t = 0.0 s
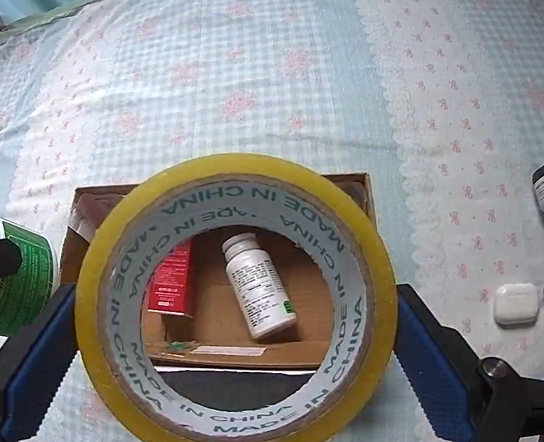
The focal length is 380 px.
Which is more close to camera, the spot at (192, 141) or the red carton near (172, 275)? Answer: When the spot at (192, 141) and the red carton near (172, 275) are compared by distance to the camera, the closer is the red carton near (172, 275).
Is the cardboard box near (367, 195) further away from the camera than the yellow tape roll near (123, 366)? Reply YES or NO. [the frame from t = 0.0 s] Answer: YES
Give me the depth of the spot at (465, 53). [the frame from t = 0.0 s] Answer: The estimated depth of the spot at (465, 53) from the camera is 0.455 meters.
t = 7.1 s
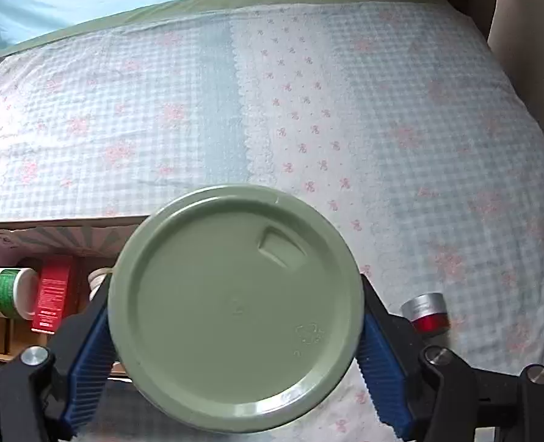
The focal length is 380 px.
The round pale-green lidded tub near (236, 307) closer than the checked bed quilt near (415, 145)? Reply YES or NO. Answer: YES
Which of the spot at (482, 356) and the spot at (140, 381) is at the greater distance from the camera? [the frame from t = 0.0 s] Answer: Between the spot at (482, 356) and the spot at (140, 381), the more distant from the lens is the spot at (482, 356).
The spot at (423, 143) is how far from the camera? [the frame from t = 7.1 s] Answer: From the lens, the spot at (423, 143) is about 0.518 meters away.
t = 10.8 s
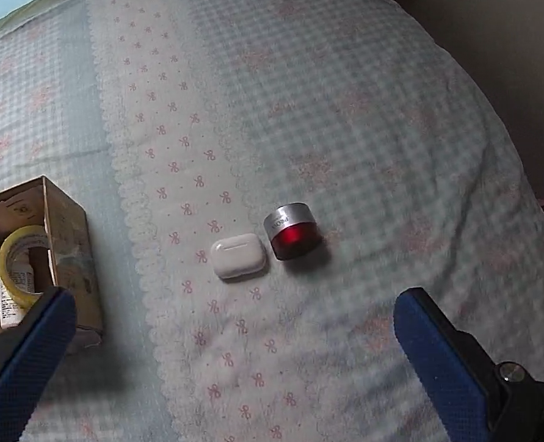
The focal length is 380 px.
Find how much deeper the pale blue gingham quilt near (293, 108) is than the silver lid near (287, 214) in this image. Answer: The extra depth of the pale blue gingham quilt near (293, 108) over the silver lid near (287, 214) is 0.088 meters.
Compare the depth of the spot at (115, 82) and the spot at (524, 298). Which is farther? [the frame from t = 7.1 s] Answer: For the spot at (115, 82) versus the spot at (524, 298), the deeper object is the spot at (115, 82).
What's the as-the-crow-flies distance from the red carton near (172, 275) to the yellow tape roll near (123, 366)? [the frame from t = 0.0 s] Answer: The yellow tape roll near (123, 366) lies at a distance from the red carton near (172, 275) of about 0.304 meters.
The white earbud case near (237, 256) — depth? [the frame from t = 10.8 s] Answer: In camera coordinates, the white earbud case near (237, 256) has a depth of 0.408 meters.
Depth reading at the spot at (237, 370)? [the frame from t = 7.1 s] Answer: The spot at (237, 370) appears at a camera distance of 0.090 meters.
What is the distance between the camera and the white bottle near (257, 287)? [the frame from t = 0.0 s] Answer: The picture puts the white bottle near (257, 287) at a depth of 0.368 meters.
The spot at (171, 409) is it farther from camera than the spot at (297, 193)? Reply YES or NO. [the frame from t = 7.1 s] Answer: NO
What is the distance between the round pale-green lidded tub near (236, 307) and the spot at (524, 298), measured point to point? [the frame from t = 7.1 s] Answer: A string stretched from the round pale-green lidded tub near (236, 307) to the spot at (524, 298) would measure 0.473 meters.
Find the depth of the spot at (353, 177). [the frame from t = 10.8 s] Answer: The distance from the camera to the spot at (353, 177) comes out to 0.440 meters.
